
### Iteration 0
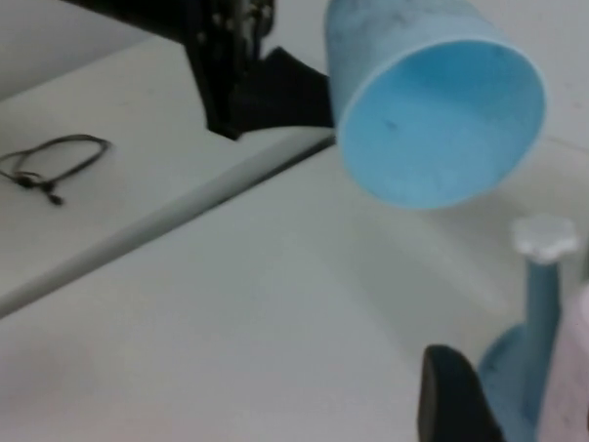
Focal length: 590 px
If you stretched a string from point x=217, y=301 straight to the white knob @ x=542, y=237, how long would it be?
29.8 cm
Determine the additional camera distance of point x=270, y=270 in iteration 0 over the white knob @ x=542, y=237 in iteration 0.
24.4 cm

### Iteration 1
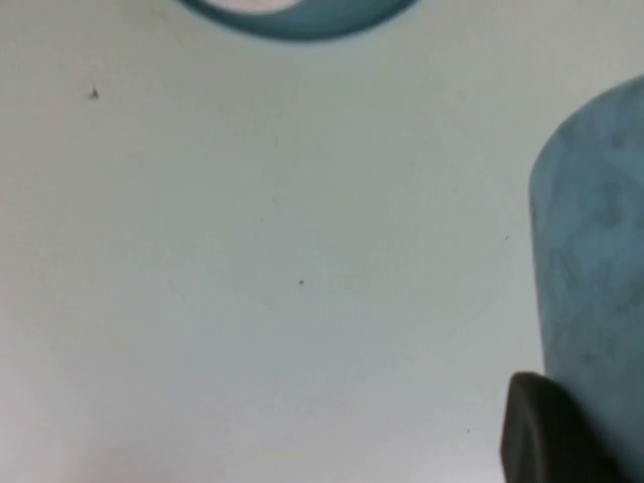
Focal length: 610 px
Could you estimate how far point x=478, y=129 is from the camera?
33.5 cm
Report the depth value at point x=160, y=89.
29.9 cm
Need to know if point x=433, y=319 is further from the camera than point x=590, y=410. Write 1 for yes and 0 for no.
1
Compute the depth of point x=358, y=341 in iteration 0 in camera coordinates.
45.1 cm
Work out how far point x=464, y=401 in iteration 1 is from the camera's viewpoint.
36.3 cm
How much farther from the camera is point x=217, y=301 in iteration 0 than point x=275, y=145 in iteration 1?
20.3 cm
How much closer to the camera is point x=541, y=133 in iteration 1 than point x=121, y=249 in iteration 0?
30.3 cm
